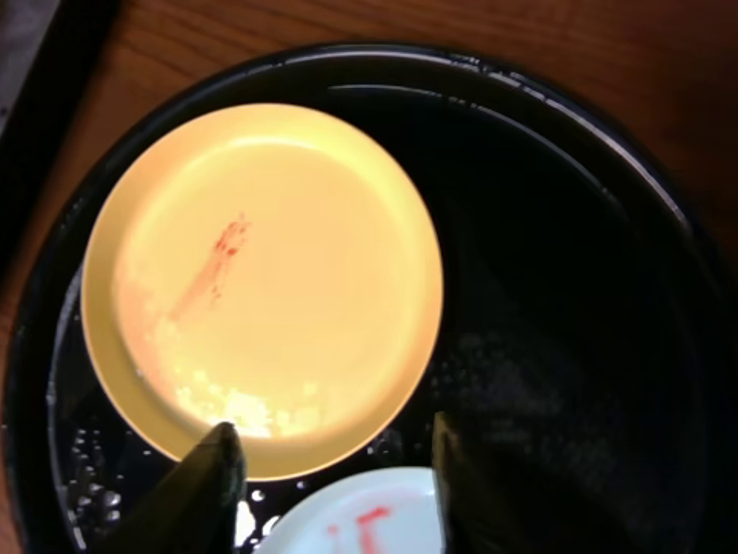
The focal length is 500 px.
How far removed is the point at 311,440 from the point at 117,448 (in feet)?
0.36

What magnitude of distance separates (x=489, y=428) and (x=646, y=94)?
0.18 metres

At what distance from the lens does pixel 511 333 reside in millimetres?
240

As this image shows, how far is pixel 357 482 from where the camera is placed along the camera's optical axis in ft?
0.76

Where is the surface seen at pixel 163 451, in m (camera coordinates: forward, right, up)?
(0.241, -0.103, -0.087)

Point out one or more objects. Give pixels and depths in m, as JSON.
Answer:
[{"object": "tray", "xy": [605, 308], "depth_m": 0.236}]

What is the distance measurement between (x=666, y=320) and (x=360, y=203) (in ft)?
0.48

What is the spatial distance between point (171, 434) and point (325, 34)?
0.753 ft

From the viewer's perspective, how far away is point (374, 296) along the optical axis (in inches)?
9.67

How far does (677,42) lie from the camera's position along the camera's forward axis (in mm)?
252

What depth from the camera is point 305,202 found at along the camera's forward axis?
0.26 m

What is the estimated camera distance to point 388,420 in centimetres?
22.7

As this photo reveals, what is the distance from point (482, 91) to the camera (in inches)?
9.58

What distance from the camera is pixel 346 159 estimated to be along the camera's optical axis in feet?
0.83

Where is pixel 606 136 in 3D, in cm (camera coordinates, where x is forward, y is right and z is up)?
(22.7, 10.3, 6.1)
